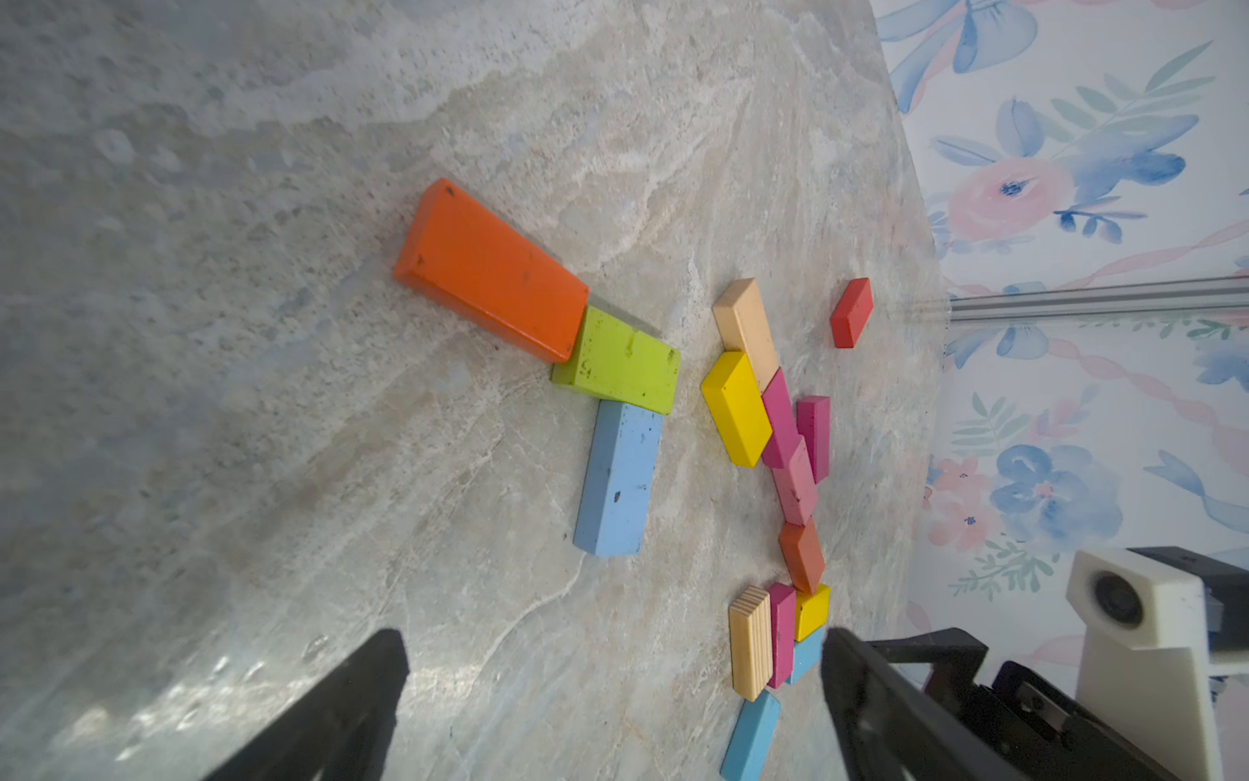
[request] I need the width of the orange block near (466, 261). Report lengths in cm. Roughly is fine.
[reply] I'd put it at 3 cm.
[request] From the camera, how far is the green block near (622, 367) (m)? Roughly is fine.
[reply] Approximately 0.17 m.
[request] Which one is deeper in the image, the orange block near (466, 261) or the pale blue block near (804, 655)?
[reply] The pale blue block sits farther back.
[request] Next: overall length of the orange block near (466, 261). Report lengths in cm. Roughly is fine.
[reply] It's about 6 cm long.
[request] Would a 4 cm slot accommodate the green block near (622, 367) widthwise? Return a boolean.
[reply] True
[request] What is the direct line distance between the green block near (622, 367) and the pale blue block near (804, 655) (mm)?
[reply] It's about 289 mm.
